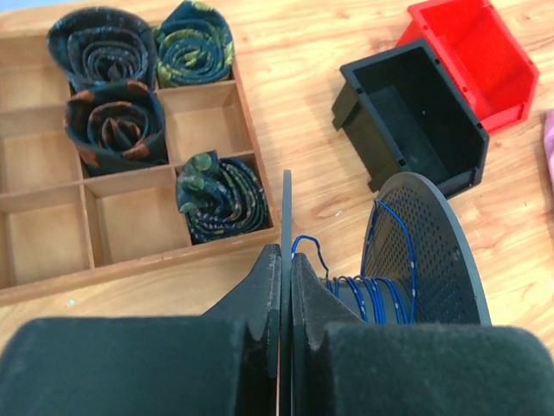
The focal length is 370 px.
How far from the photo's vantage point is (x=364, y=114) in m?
0.406

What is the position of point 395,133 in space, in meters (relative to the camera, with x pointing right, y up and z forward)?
(0.152, 0.096, 0.476)

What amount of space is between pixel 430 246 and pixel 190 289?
0.288 meters

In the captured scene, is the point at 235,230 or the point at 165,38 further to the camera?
the point at 165,38

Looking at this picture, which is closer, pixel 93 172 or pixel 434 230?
pixel 434 230

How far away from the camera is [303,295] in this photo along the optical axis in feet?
0.310

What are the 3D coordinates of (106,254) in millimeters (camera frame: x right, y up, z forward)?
(-170, -46, 376)

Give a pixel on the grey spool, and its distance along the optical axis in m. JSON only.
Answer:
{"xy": [428, 251], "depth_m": 0.150}

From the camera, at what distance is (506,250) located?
458mm

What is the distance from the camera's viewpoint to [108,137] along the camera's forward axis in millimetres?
369

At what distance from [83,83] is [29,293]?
0.649 feet

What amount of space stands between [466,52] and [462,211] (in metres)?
0.233

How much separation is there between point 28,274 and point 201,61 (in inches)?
10.95

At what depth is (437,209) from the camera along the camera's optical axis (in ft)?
0.484

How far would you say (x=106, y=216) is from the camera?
38.7 centimetres

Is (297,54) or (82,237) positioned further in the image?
(297,54)

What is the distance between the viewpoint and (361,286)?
18.5cm

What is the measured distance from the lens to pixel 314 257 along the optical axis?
416 millimetres
